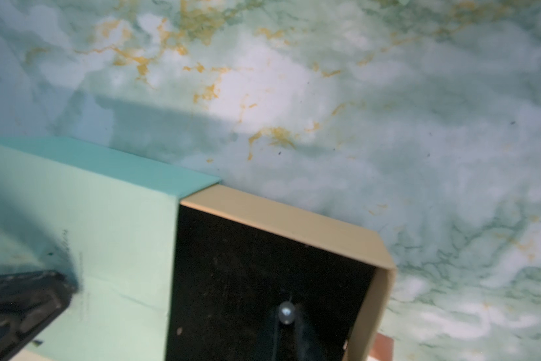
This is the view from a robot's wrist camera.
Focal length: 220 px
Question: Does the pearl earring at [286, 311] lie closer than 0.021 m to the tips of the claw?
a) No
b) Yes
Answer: b

